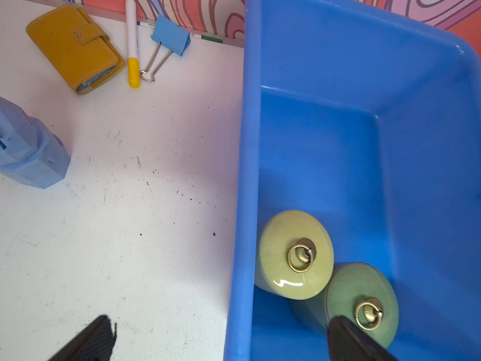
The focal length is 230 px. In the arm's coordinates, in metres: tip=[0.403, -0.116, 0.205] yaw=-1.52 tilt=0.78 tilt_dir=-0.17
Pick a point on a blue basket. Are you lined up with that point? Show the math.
Blue basket: pixel (371, 143)
Spot straight below the gripper: (187, 292)
Offset right in the image: about 0.296 m
Offset up in the image: about 0.211 m
Image right, in the arm's axes = (cos(yaw), sin(yaw)) = (cos(-1.52), sin(-1.52)) = (0.051, -0.999)
Image up, in the arm's axes = (-sin(yaw), cos(yaw)) = (0.999, 0.051)
Move = offset right * image right + offset up * image up = 0.296 * (0.051, -0.999) + 0.211 * (0.999, 0.051) = (0.226, -0.285) m
New position = tip + move = (0.403, -0.116) + (0.226, -0.285) = (0.629, -0.401) m
Length of the move = sqrt(0.226^2 + (-0.285)^2) = 0.364 m
Lined up (within 0.02 m)? 0.364 >= 0.02, so no
